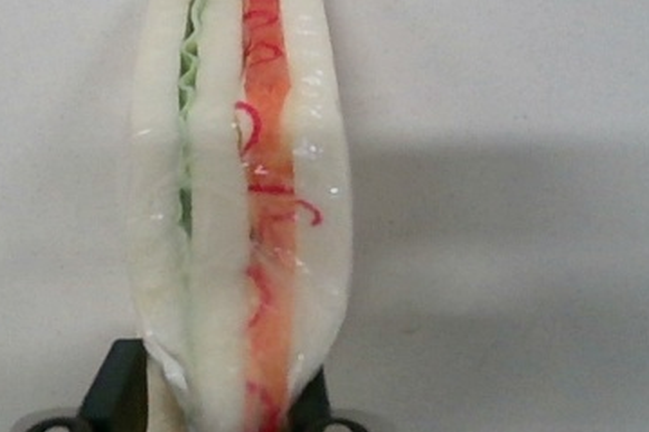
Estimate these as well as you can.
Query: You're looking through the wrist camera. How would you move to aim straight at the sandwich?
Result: Move 0.6 cm right and 3.8 cm up.
